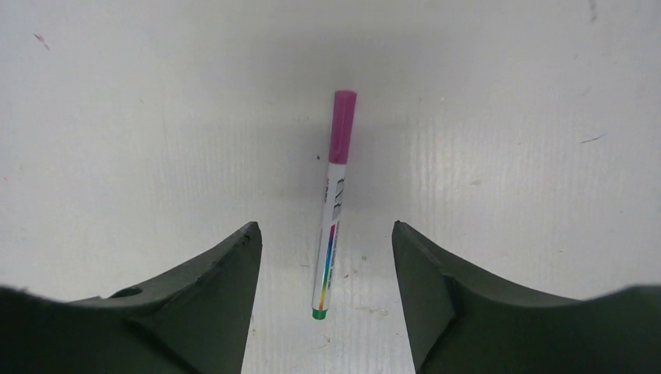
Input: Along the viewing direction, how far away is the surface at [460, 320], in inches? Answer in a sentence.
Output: The surface at [460, 320] sits about 2.9 in away.
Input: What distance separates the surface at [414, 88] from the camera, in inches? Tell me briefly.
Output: About 7.8 in.
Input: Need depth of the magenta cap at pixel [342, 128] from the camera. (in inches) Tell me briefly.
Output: 8.0 in.
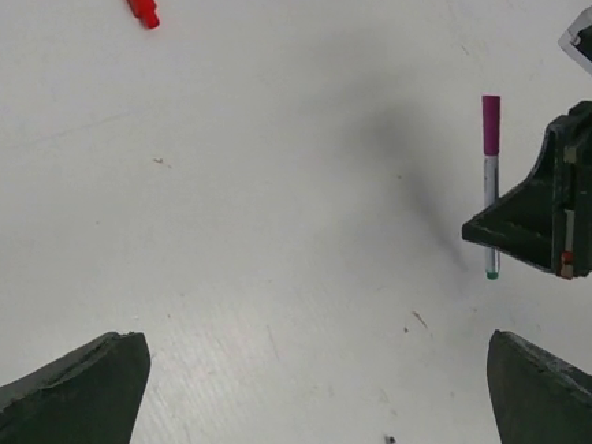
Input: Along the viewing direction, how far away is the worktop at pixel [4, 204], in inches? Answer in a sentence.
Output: The worktop at pixel [4, 204] sits about 12.9 in away.
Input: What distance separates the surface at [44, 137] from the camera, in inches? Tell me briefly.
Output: About 13.7 in.
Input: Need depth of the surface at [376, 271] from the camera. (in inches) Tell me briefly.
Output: 16.8 in.
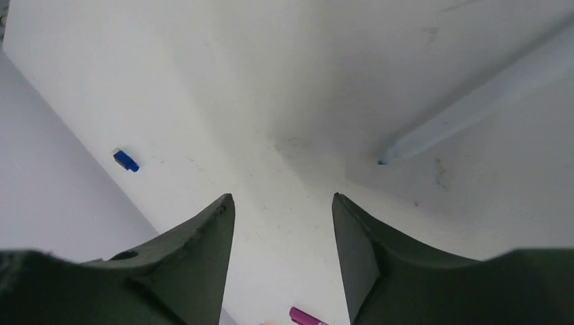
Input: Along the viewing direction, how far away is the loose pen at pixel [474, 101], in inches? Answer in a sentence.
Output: The loose pen at pixel [474, 101] sits about 4.0 in away.
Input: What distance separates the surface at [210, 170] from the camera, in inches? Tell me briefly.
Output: About 10.5 in.
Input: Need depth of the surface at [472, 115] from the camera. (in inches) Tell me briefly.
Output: 4.2 in.
